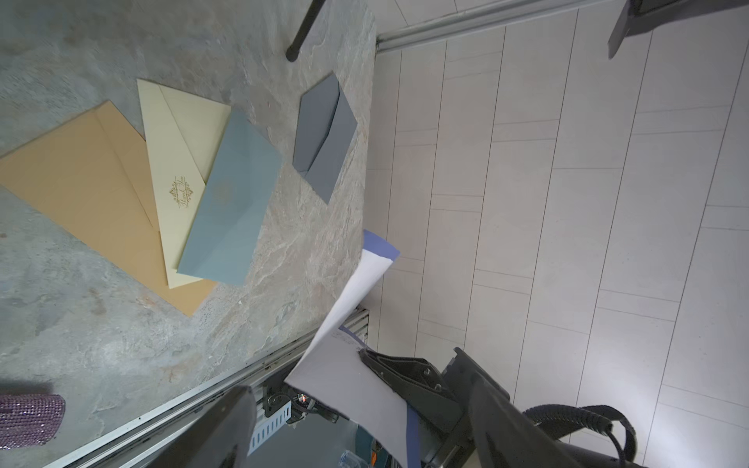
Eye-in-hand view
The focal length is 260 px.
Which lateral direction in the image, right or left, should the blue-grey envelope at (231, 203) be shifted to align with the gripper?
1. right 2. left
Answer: 1
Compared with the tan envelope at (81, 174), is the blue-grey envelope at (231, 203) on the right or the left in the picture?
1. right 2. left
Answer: 1
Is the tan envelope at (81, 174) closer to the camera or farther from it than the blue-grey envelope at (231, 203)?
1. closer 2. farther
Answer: 1
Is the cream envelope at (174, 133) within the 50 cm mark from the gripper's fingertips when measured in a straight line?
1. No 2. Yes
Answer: 2
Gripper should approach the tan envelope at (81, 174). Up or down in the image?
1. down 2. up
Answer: 2
